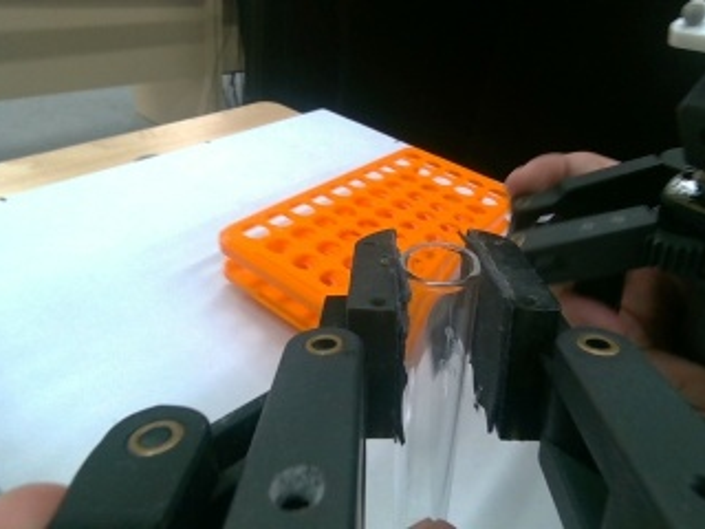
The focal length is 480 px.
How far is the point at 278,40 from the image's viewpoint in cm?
139.3

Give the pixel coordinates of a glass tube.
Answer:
[435, 364]

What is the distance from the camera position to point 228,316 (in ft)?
1.06

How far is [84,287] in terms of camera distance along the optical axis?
32.7 cm

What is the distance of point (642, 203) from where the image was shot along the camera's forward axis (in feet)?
0.54

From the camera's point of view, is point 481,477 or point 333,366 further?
point 481,477

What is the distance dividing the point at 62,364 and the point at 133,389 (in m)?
0.04

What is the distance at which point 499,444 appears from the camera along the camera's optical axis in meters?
0.27

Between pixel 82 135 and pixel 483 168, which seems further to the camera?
pixel 82 135

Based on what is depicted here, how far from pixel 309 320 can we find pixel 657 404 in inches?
9.75

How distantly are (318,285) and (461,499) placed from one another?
0.451 ft

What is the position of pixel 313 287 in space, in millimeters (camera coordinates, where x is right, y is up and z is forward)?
(-22, -13, 281)

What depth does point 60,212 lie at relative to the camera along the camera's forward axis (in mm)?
390

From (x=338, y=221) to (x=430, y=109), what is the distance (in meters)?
1.00

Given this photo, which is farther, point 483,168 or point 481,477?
point 483,168

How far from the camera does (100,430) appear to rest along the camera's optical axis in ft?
0.80

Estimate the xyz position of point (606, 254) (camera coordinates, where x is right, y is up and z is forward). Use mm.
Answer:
(83, 3, 151)

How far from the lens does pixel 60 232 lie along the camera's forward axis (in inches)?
14.57
